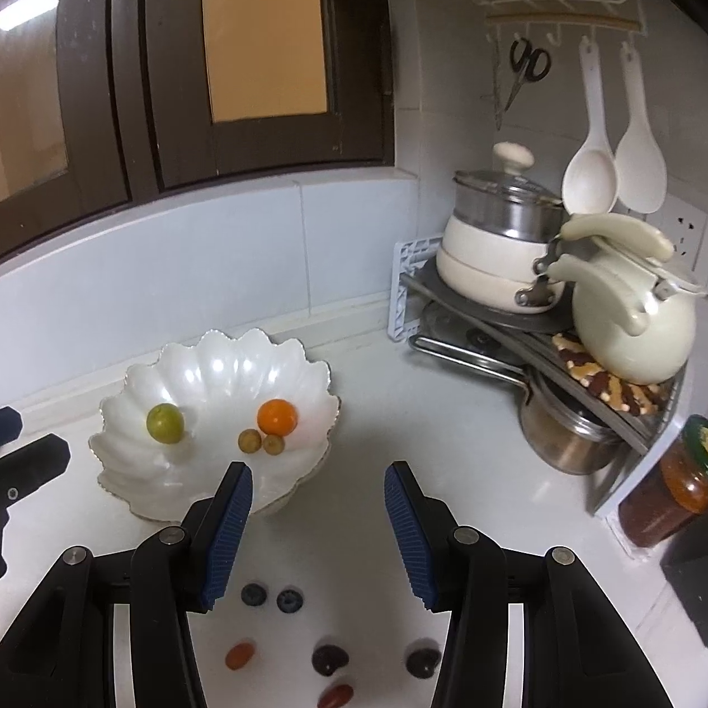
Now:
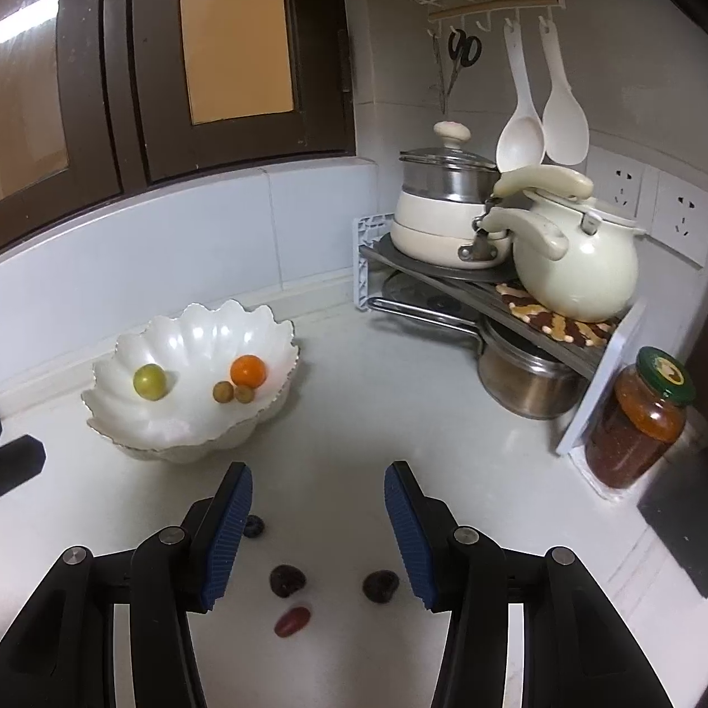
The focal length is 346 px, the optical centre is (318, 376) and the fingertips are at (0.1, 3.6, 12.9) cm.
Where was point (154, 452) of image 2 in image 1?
[173, 517]
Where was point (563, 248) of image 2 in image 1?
[644, 324]
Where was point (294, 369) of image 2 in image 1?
[333, 426]
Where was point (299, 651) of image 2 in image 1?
out of view
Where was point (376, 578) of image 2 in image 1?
[419, 656]
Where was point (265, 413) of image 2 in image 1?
[303, 476]
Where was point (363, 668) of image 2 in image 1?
out of view
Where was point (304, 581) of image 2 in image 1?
[347, 659]
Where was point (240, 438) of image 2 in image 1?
[273, 498]
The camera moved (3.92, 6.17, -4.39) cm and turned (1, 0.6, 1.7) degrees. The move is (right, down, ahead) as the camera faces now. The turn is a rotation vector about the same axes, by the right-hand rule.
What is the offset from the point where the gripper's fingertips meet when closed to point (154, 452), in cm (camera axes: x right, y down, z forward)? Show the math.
Same point in image 1: (173, 517)
Lens distortion: too large to triangulate
Depth by eye ~ 29.9 cm
Right of the camera ~ -15.7 cm
Down from the camera ~ 7.3 cm
From the fingertips = (right, down, depth) - fingertips = (-15.7, 7.3, 29.9) - (0.1, 3.6, 12.9) = (-15.8, 3.7, 17.0) cm
Is that point where the fingertips would close? no
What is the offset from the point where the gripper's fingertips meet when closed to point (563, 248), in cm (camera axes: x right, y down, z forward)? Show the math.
Same point in image 1: (644, 324)
Lens distortion: too large to triangulate
Depth by eye ~ 21.6 cm
Right of the camera ~ 20.2 cm
Down from the camera ~ -10.5 cm
From the fingertips = (right, down, depth) - fingertips = (20.2, -10.5, 21.6) - (0.1, 3.6, 12.9) = (20.1, -14.1, 8.7) cm
Is that point where the fingertips would close? no
